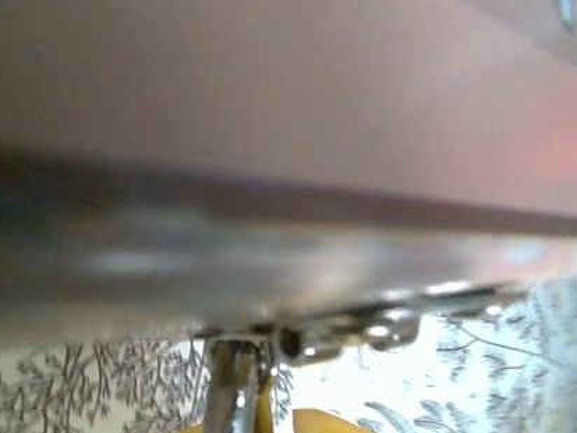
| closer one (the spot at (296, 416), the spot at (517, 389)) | the spot at (296, 416) |
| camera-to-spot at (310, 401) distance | 14 cm |
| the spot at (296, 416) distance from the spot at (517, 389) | 17 cm |
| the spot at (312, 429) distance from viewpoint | 8 cm |
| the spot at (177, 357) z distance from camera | 11 cm |
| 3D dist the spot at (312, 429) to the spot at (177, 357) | 4 cm |
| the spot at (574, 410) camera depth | 26 cm |
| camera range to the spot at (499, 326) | 22 cm |
